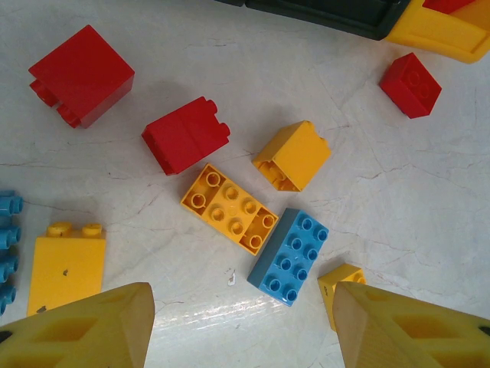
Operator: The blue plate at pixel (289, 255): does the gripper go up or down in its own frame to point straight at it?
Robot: Down
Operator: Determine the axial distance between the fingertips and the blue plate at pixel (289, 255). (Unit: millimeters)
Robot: Approx. 102 millimeters
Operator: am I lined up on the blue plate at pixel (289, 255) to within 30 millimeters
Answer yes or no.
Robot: No
